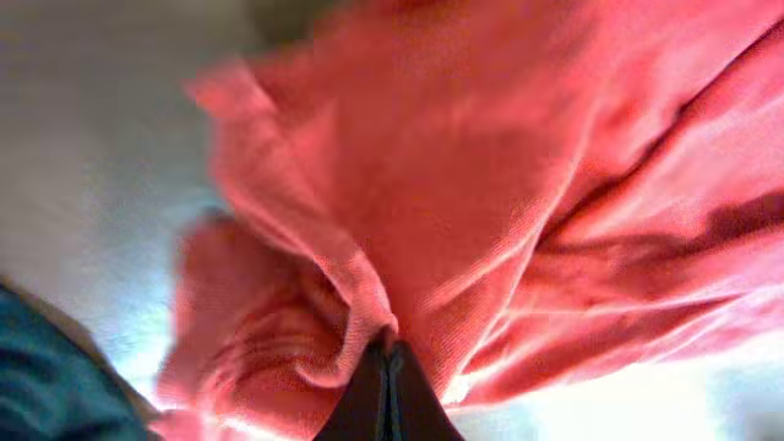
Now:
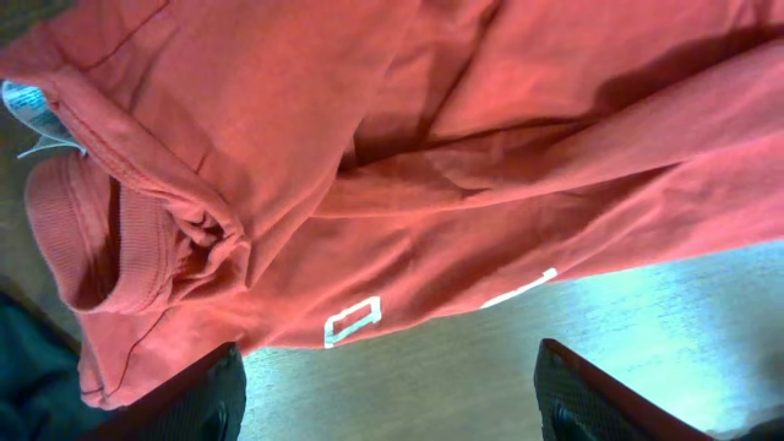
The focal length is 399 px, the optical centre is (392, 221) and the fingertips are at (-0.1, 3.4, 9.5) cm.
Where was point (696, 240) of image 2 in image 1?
[745, 347]
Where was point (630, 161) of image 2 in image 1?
[729, 286]
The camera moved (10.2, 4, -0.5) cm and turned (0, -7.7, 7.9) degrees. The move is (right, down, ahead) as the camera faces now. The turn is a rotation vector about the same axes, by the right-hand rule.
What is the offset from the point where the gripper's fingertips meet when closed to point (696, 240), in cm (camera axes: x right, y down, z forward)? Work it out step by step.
Match in image 1: (745, 347)
Lens distortion: small
Without the rotation = (745, 347) rotated by (0, 7.7, -7.9) degrees = (871, 305)
Disparity in x = 871 − 696 = 175 px
Pixels from centre = 871 − 392 = 479 px
Depth = (focal length × move right − pixels from centre × move ahead) ÷ disparity = (399 × 10.2 − 479 × (-0.5)) ÷ 175 = (4069.8 − (-239.5)) ÷ 175 = 4309.3 ÷ 175 = 24.6 cm
Right of the camera ≈ 19.0 cm
Down from the camera ≈ 1.2 cm
Offset = (right, down, depth) − fingertips = (19.0, 1.2, 24.6) − (-0.1, 3.4, 9.5) = (19.1, -2.2, 15.1) cm
If I closed now, would that point be between the fingertips? no
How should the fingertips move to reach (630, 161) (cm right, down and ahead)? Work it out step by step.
Match in image 1: (729, 286)
Lens distortion: small
Without the rotation = (729, 286) rotated by (0, 7.7, -7.9) degrees = (840, 238)
Disparity in x = 840 − 630 = 210 px
Pixels from centre = 840 − 392 = 448 px
Depth = (focal length × move right − pixels from centre × move ahead) ÷ disparity = (399 × 10.2 − 448 × (-0.5)) ÷ 210 = (4069.8 − (-224)) ÷ 210 = 4293.8 ÷ 210 = 20.4 cm
Right of the camera = (x − centre x) × depth ÷ focal length = (630 − 392) × 20.4 ÷ 399 = 12.2 cm
Down from the camera = (y − centre y) × depth ÷ focal length = (161 − 221) × 20.4 ÷ 399 = -3.1 cm
Offset = (right, down, depth) − fingertips = (12.2, -3.1, 20.4) − (-0.1, 3.4, 9.5) = (12.3, -6.5, 10.9) cm
If I closed now, would that point be between the fingertips? no
